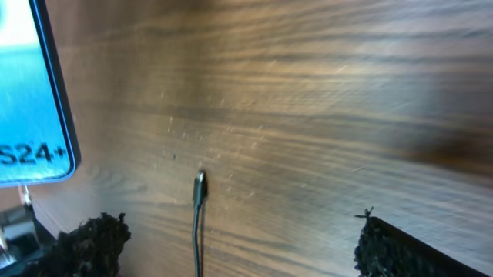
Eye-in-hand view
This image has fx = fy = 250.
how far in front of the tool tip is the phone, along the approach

Roughly 0.8 in

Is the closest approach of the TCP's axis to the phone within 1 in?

No

